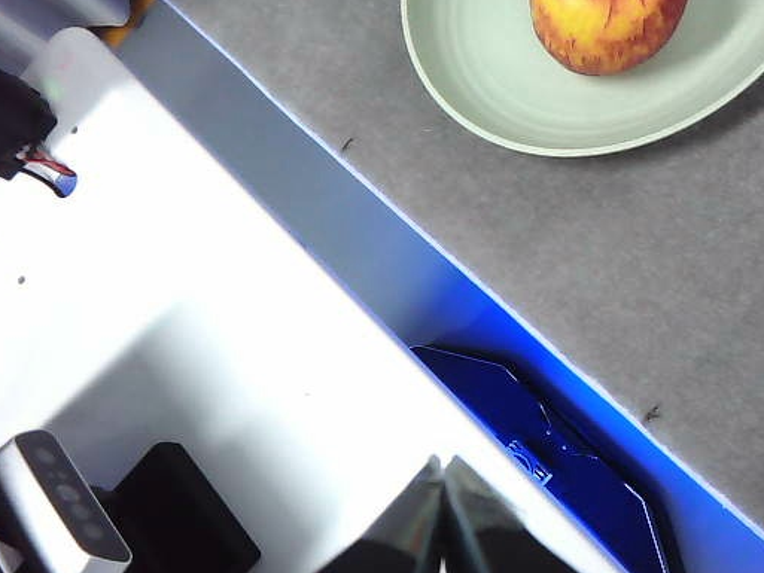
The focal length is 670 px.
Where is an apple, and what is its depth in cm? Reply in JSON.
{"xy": [600, 33], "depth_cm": 28.1}
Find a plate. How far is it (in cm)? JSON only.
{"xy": [481, 60], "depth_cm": 35.6}
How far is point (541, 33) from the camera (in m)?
0.300
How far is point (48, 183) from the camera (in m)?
0.438
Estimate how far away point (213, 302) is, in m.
0.384
